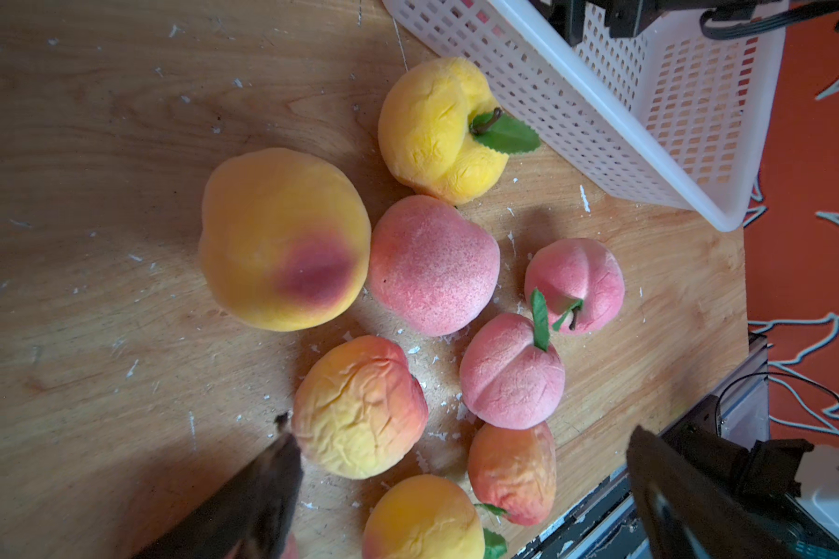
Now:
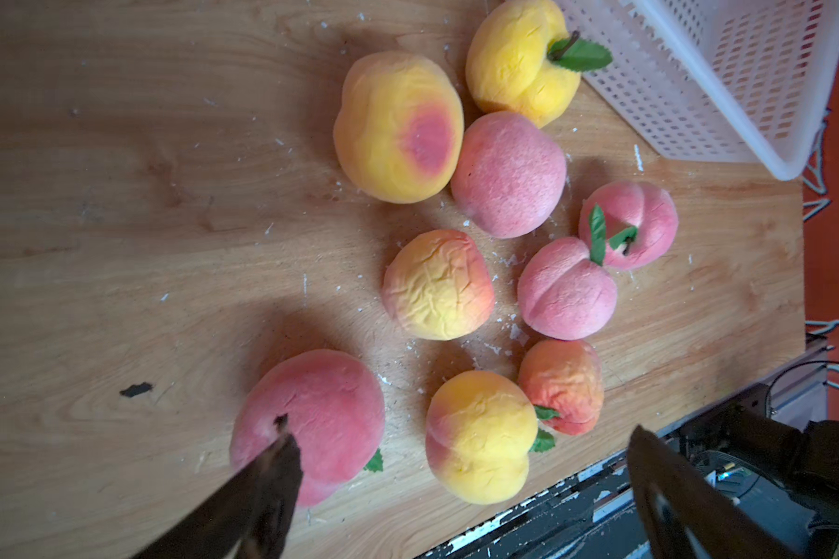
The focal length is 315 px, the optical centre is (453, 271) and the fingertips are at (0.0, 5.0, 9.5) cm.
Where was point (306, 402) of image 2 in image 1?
out of view
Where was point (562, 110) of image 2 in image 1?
[491, 186]
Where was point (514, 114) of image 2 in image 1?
[434, 202]
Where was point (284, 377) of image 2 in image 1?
out of view
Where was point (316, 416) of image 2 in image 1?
out of view
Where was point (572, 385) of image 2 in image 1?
[521, 486]
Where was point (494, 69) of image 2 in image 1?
[406, 152]
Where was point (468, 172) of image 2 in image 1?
[383, 279]
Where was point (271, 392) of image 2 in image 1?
out of view
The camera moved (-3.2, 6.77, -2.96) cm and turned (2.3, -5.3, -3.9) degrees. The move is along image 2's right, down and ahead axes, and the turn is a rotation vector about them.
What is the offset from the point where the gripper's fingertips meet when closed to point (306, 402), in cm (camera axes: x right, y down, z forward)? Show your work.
Match in image 1: out of view, so can't triangulate
Depth: about 15.4 cm
Right of the camera: about -7.2 cm
Down from the camera: about 6.0 cm
Offset = (right, down, depth) - fingertips = (-7.2, 6.0, 15.4) - (0.0, 5.0, 9.5) = (-7.2, 1.0, 5.9) cm
If I closed now, would that point be between the fingertips? no
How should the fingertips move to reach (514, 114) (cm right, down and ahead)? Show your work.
Match in image 1: (434, 202)
Lens distortion: small
Corrected for the turn = (434, 202) rotated by (-2.3, 5.3, 3.9) degrees = (467, 215)
Parallax in y = 215 - 114 = 101 px
Pixels from centre = 215 - 271 = -56 px
Depth = (focal length * move down - pixels from centre * move ahead) / parallax = (315 * 6.77 - (-56) * (-2.96)) / 101 = (2132.55 - 165.76) / 101 = 1966.79 / 101 = 19.5 cm
Right of the camera: about 3.7 cm
Down from the camera: about -9.0 cm
Offset = (right, down, depth) - fingertips = (3.7, -9.0, 19.5) - (0.0, 5.0, 9.5) = (3.7, -14.0, 10.0) cm
If I closed now, would that point be between the fingertips? no
